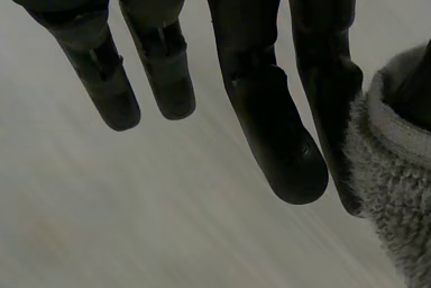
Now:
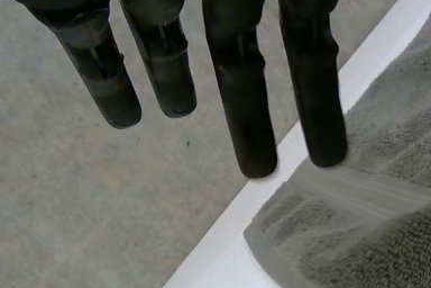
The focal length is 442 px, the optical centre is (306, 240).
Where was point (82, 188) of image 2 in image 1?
out of view
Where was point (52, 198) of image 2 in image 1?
out of view
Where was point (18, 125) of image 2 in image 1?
out of view
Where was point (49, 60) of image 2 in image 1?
out of view
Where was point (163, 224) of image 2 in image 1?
out of view
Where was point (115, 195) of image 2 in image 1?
out of view
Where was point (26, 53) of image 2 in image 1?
out of view
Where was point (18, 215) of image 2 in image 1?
out of view
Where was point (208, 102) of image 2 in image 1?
out of view
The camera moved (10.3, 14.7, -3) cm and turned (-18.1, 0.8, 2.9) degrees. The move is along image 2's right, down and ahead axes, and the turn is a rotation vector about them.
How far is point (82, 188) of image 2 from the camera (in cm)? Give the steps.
Match in image 1: out of view, so can't triangulate
Depth ≈ 58.0 cm
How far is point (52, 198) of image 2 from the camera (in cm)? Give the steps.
Match in image 1: out of view, so can't triangulate
Depth ≈ 57.0 cm
